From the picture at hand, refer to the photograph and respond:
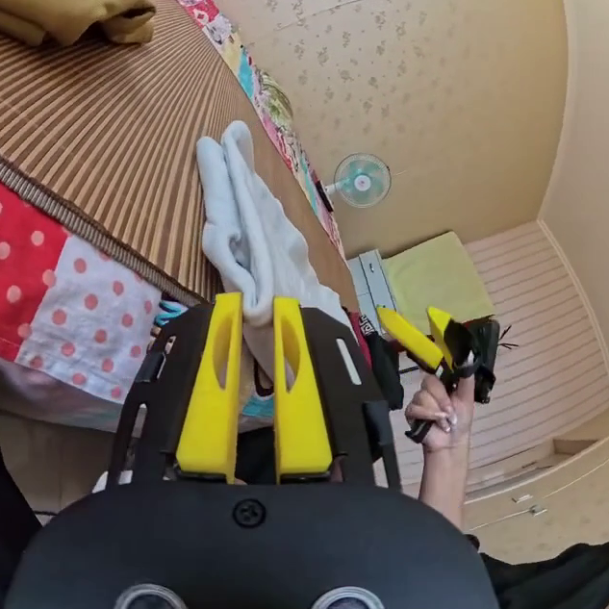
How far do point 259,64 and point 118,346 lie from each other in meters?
2.214

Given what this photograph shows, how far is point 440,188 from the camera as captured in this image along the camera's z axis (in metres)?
2.703

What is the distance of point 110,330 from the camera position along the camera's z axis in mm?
198

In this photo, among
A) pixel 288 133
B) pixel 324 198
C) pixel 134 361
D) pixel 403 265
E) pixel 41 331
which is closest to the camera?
pixel 41 331

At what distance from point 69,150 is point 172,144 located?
0.202 meters

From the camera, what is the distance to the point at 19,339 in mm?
130

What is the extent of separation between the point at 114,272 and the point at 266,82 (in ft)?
6.294

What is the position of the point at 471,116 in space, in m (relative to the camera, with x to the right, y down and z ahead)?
(1.671, -1.747, 1.976)

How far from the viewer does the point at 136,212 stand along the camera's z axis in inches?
9.39

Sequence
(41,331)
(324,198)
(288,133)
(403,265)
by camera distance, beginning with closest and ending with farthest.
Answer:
(41,331) → (288,133) → (324,198) → (403,265)

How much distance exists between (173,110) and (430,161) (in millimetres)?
2779

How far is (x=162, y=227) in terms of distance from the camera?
10.82 inches

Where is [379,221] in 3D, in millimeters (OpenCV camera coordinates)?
(889, -951, 3045)

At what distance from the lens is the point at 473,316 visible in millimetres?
2782

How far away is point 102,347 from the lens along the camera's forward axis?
0.192m

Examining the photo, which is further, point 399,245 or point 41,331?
point 399,245

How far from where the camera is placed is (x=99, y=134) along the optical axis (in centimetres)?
20.2

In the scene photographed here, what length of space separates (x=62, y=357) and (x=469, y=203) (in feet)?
12.385

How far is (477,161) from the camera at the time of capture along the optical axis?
7.918 feet

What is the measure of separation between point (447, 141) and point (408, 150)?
445 mm

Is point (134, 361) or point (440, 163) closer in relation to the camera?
point (134, 361)

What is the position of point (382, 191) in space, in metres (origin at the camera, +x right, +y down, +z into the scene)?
(0.674, -0.934, 2.144)

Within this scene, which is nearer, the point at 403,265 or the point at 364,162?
the point at 364,162
